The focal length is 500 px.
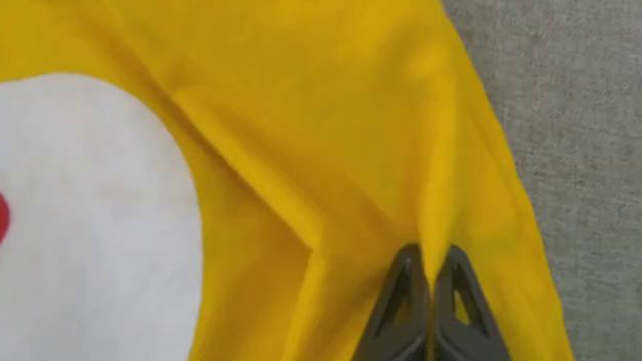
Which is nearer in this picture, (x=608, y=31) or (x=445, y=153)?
(x=445, y=153)

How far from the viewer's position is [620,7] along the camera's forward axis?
135mm

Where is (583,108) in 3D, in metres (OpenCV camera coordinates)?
(0.067, -0.019, 0.121)

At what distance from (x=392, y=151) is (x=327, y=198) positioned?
1.7cm

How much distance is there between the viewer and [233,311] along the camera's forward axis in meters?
0.100

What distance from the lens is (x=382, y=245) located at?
100 millimetres

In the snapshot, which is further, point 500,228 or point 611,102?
point 611,102

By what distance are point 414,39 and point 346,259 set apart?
0.052 meters

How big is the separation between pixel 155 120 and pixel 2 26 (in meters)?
0.040

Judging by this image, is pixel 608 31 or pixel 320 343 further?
pixel 608 31

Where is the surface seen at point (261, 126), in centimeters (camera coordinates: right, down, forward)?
(-1.2, -1.1, 11.1)

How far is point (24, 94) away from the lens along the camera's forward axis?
0.118 metres

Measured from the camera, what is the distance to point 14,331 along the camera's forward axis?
0.102m

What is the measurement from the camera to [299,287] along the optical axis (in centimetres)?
10.3

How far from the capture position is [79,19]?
0.400 ft

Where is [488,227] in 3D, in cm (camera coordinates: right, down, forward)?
(3.4, 1.0, 9.9)

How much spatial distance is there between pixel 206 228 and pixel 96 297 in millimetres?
23

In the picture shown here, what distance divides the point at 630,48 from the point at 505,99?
0.146 ft

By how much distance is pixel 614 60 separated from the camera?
0.127 meters

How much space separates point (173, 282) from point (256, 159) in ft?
0.093

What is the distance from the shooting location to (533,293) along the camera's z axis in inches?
3.96
